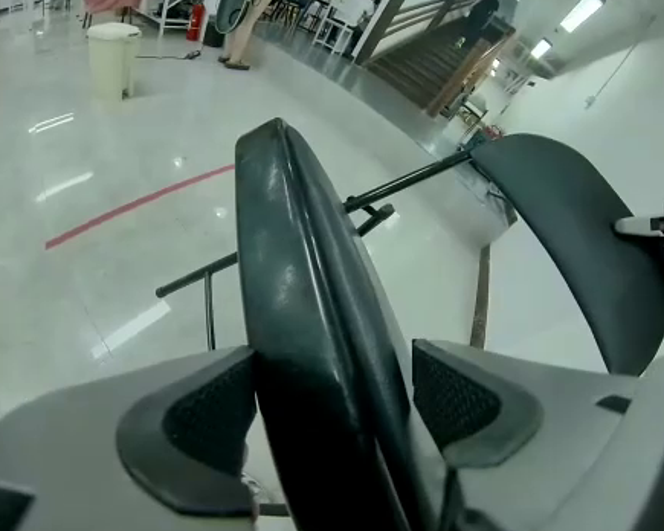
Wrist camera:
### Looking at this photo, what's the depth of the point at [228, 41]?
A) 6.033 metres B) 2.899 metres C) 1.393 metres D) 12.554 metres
C) 1.393 metres

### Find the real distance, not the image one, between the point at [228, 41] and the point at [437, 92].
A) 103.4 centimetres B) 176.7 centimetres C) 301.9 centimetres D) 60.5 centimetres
C) 301.9 centimetres

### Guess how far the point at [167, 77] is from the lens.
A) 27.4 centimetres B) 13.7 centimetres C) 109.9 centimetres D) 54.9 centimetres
C) 109.9 centimetres

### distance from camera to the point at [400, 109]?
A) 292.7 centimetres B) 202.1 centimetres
B) 202.1 centimetres

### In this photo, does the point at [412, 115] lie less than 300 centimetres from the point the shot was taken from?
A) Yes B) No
A) Yes

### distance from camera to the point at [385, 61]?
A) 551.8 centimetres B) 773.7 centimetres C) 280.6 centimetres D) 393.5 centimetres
C) 280.6 centimetres

